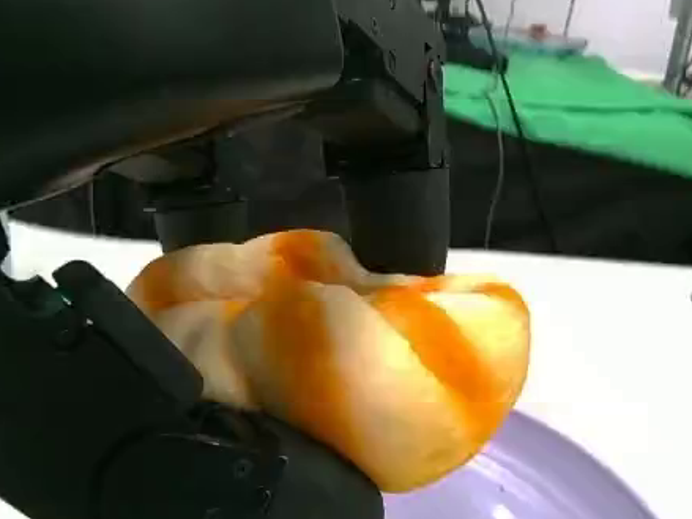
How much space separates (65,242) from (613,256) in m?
0.591

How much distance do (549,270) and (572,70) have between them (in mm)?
669

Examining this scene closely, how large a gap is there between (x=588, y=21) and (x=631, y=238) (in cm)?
134.3

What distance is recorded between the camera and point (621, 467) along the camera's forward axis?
0.967ft

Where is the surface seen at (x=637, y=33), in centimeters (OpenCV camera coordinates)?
(86.5, -67.3, 181.3)

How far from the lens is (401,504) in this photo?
0.838 feet

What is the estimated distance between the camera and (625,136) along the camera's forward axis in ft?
2.264

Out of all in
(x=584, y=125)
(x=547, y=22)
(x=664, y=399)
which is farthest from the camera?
(x=547, y=22)

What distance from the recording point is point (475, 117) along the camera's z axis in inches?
26.98

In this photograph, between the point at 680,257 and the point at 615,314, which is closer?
the point at 615,314

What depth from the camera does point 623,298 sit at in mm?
485

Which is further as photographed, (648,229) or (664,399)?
(648,229)

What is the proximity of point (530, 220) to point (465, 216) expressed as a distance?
0.249ft

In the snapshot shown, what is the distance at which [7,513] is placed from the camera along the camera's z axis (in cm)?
23.5

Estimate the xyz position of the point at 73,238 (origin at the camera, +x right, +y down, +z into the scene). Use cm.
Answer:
(-20.8, -1.6, 47.4)

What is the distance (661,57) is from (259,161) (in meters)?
1.614

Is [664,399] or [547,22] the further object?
[547,22]

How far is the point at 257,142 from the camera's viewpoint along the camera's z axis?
0.703 meters

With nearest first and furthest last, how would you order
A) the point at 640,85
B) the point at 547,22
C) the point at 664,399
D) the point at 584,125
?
the point at 664,399 < the point at 584,125 < the point at 640,85 < the point at 547,22

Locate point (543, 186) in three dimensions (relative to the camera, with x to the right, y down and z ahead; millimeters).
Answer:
(225, -83, 706)

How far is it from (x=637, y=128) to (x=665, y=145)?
3.6cm

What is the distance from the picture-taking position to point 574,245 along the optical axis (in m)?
0.728

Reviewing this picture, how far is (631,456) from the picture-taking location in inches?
11.93
